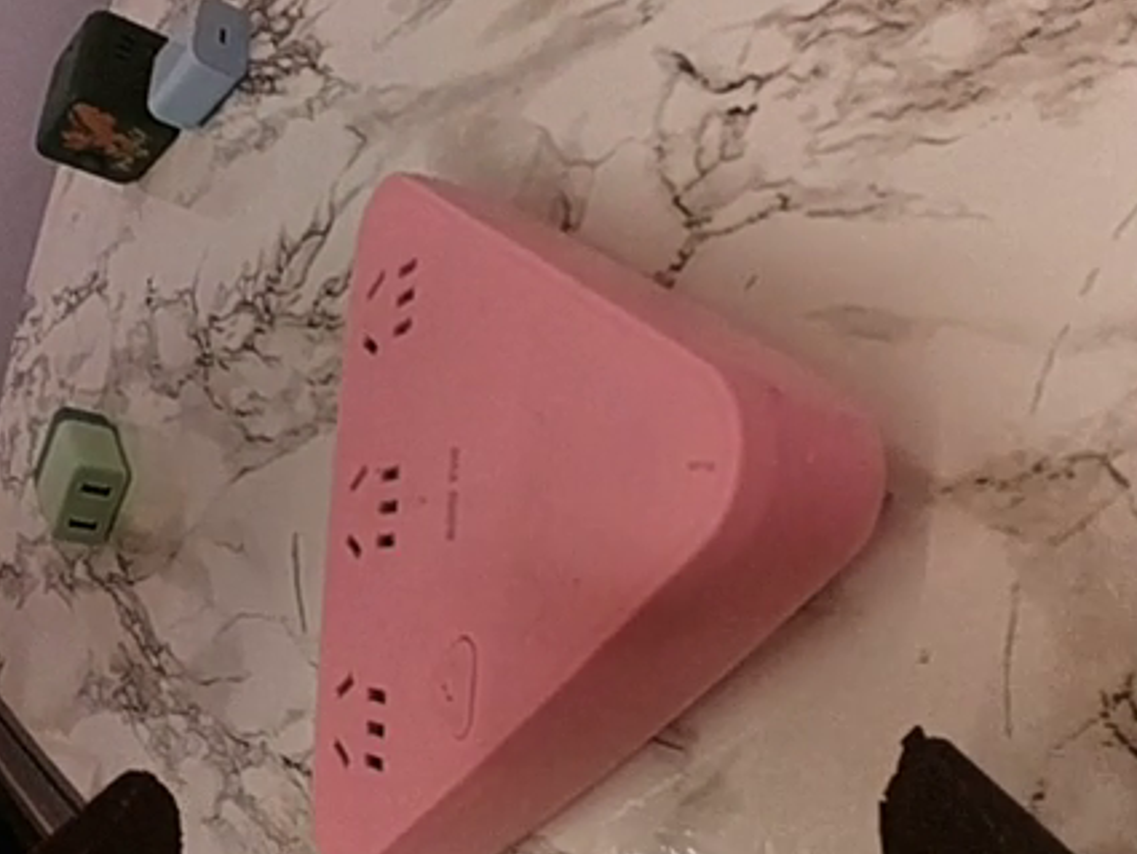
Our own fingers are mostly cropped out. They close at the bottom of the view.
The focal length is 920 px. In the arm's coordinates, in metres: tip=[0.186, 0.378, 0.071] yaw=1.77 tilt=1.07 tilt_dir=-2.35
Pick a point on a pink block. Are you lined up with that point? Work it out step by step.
Pink block: pixel (531, 528)
Spot straight below the gripper: (797, 769)
Offset right in the picture ≈ -0.018 m
Offset up in the picture ≈ 0.039 m
Picture right, in the arm's axes = (cos(yaw), sin(yaw)) = (cos(1.77), sin(1.77)) = (-0.198, 0.980)
Picture up, in the arm's axes = (-sin(yaw), cos(yaw)) = (-0.980, -0.198)
Move = offset right × picture right + offset up × picture up = -0.018 × (-0.198, 0.980) + 0.039 × (-0.980, -0.198) = (-0.035, -0.025) m
Goal = tip + move = (0.186, 0.378) + (-0.035, -0.025) = (0.151, 0.353) m
Distance to move = √((-0.035)² + (-0.025)²) = 0.043 m
Lined up (within 0.02 m)? 0.043 ≥ 0.02, so no
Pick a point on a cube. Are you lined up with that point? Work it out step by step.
Cube: pixel (84, 480)
Spot straight below the gripper: (797, 769)
Offset right in the picture ≈ -0.282 m
Offset up in the picture ≈ 0.092 m
Picture right, in the arm's axes = (cos(yaw), sin(yaw)) = (cos(1.77), sin(1.77)) = (-0.198, 0.980)
Picture up, in the arm's axes = (-sin(yaw), cos(yaw)) = (-0.980, -0.198)
Move = offset right × picture right + offset up × picture up = -0.282 × (-0.198, 0.980) + 0.092 × (-0.980, -0.198) = (-0.034, -0.295) m
Goal = tip + move = (0.186, 0.378) + (-0.034, -0.295) = (0.152, 0.083) m
Distance to move = √((-0.034)² + (-0.295)²) = 0.297 m
Lined up (within 0.02 m)? 0.297 ≥ 0.02, so no
